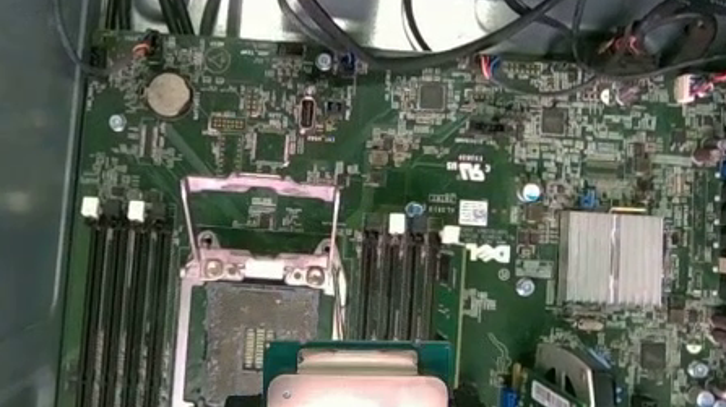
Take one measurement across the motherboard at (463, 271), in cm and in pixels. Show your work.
Real size ≈ 30.0 cm
Endpoints: (71, 259), (719, 279)
Apparent size = sqrt((719 - 71)^2 + (279 - 259)^2) = 648 px
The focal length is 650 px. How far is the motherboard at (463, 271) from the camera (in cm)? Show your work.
Depth = focal length * real size / apparent size = 650 * 30.0 / 648 = 30.1 cm
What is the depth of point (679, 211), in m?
0.301
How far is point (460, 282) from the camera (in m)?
0.266
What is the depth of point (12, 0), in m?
0.227
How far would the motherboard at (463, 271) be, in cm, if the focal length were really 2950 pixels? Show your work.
Depth = focal length * real size / apparent size = 2950 * 30.0 / 648 = 136.6 cm
